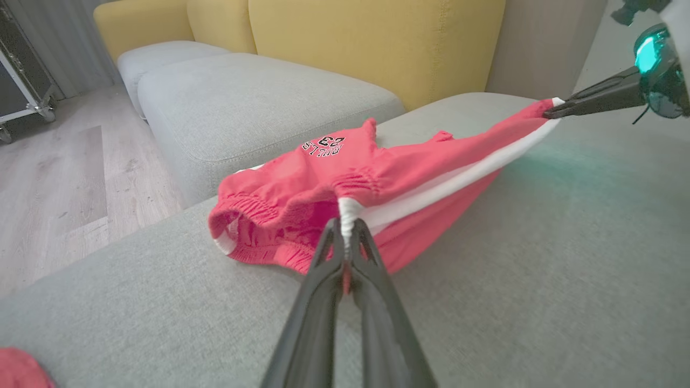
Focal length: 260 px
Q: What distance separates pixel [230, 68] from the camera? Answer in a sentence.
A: The camera sees pixel [230, 68] at a depth of 37.5 inches.
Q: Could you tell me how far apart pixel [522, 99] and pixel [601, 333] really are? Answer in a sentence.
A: The real-world distance between pixel [522, 99] and pixel [601, 333] is approximately 20.9 inches.
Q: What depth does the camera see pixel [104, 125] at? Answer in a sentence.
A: Along the camera's viewing axis, pixel [104, 125] is 63.8 inches out.
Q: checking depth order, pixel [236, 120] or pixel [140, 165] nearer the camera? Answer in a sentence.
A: Out of pixel [236, 120] and pixel [140, 165], closest to the camera is pixel [236, 120].
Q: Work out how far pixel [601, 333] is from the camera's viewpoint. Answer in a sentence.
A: From the viewpoint of this photo, pixel [601, 333] is 6.4 inches away.
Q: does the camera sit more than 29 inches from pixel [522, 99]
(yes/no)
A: no
